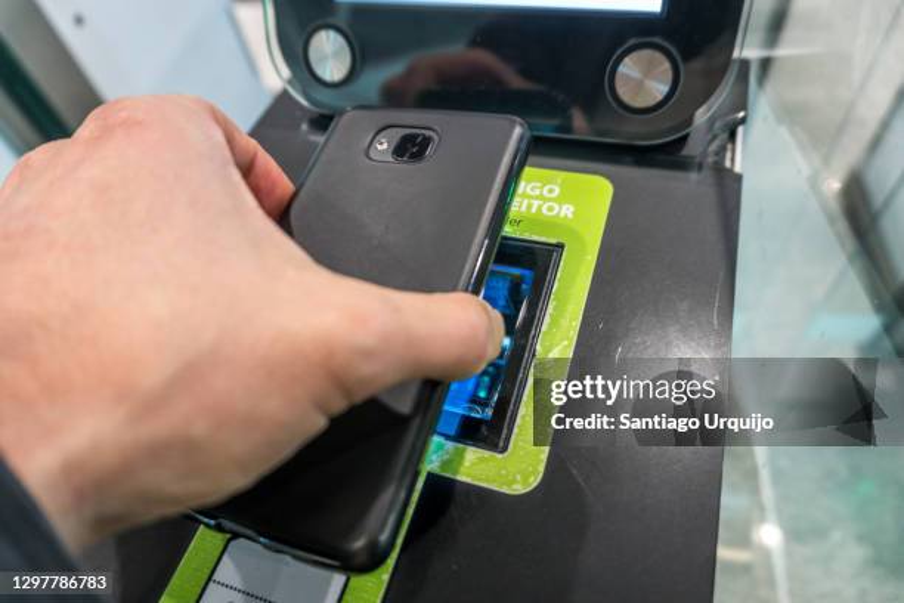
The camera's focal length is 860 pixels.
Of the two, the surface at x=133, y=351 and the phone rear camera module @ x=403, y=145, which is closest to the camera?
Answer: the surface at x=133, y=351
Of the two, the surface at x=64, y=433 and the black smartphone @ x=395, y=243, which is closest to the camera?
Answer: the surface at x=64, y=433
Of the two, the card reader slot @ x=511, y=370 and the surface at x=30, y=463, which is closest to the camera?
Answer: the surface at x=30, y=463
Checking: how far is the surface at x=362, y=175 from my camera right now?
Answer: around 0.284m
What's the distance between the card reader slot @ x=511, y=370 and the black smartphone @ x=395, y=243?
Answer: around 0.055m
